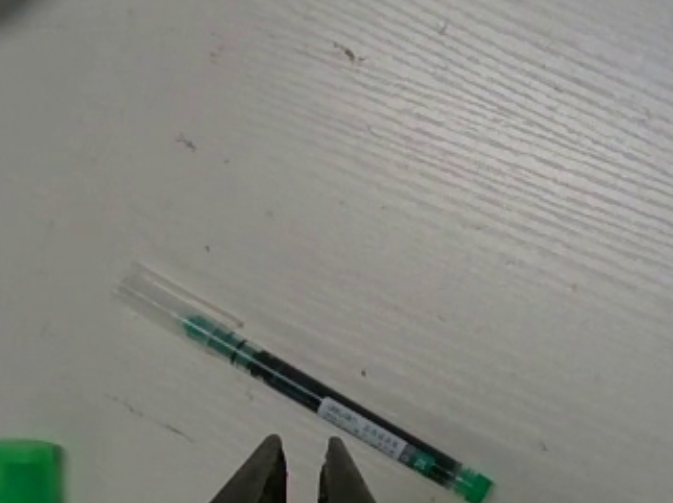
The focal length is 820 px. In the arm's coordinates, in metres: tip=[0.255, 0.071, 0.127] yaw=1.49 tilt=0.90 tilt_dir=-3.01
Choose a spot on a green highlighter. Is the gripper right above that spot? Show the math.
Green highlighter: at (24, 468)
Spot straight below the gripper: (409, 413)
Offset right in the image ≈ -0.133 m
Offset up in the image ≈ -0.023 m
Image right, in the arm's axes = (cos(yaw), sin(yaw)) = (cos(1.49), sin(1.49)) = (0.081, 0.997)
Image up, in the arm's axes = (-sin(yaw), cos(yaw)) = (-0.997, 0.081)
Move = offset right × image right + offset up × image up = -0.133 × (0.081, 0.997) + (-0.023) × (-0.997, 0.081) = (0.012, -0.134) m
Goal = tip + move = (0.255, 0.071) + (0.012, -0.134) = (0.267, -0.063) m
Distance to move = √(0.012² + (-0.134)²) = 0.135 m
Lined up (within 0.02 m)? 0.135 ≥ 0.02, so no
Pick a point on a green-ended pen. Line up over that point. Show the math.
Green-ended pen: at (149, 291)
Spot straight below the gripper: (409, 413)
Offset right in the image ≈ -0.092 m
Offset up in the image ≈ 0.040 m
Image right, in the arm's axes = (cos(yaw), sin(yaw)) = (cos(1.49), sin(1.49)) = (0.081, 0.997)
Image up, in the arm's axes = (-sin(yaw), cos(yaw)) = (-0.997, 0.081)
Move = offset right × image right + offset up × image up = -0.092 × (0.081, 0.997) + 0.040 × (-0.997, 0.081) = (-0.047, -0.088) m
Goal = tip + move = (0.255, 0.071) + (-0.047, -0.088) = (0.208, -0.017) m
Distance to move = √((-0.047)² + (-0.088)²) = 0.100 m
Lined up before moving (within 0.02 m)? 0.100 ≥ 0.02, so no
